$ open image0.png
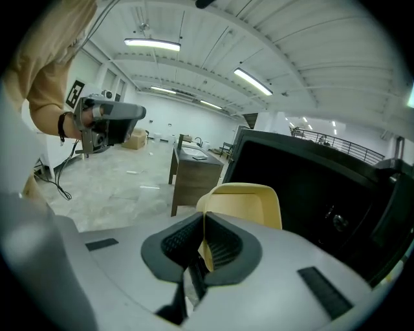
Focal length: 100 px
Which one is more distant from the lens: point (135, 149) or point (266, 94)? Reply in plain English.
point (135, 149)
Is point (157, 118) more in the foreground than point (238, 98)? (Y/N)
N
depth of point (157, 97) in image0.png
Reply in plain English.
15.0 ft, roughly.
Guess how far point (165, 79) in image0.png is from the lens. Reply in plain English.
Around 10.7 ft.
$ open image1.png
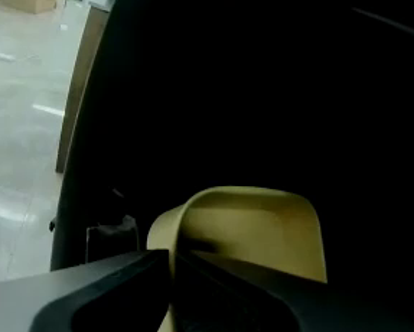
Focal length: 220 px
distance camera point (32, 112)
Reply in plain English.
It's 3.4 ft away.
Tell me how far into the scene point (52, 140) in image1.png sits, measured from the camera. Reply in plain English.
It's roughly 3.3 ft from the lens.
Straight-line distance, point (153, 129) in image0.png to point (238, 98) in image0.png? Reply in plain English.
Roughly 16.0 ft.
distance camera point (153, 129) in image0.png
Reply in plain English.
I'd say 17.1 ft.
